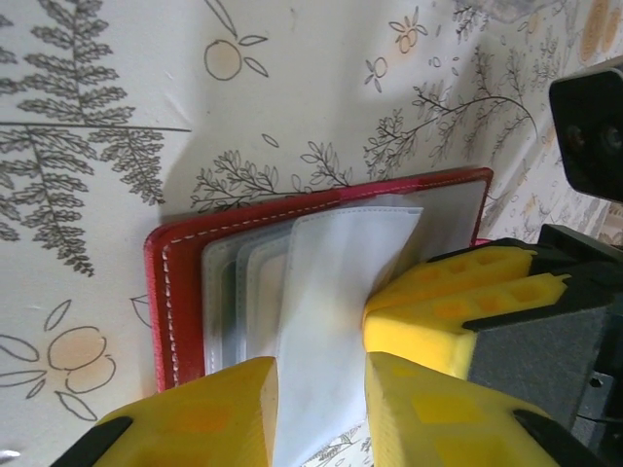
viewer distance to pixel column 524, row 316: 10.3 cm
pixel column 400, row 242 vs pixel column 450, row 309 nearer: pixel column 450, row 309
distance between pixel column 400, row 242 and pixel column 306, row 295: 4.6 cm
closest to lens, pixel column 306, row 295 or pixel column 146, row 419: pixel column 146, row 419
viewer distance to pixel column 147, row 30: 6.7 cm
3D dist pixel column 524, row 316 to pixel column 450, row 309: 2.1 cm
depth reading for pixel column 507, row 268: 13.3 cm
